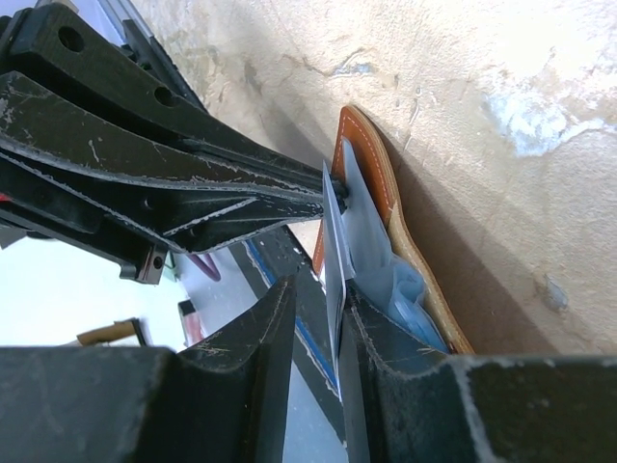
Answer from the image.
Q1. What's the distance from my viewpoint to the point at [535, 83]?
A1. 0.089 m

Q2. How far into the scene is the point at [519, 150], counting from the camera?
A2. 0.098 m

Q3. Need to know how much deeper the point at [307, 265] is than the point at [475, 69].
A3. 0.132 m

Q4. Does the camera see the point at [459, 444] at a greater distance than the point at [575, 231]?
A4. Nope

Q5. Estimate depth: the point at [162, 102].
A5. 0.140 m

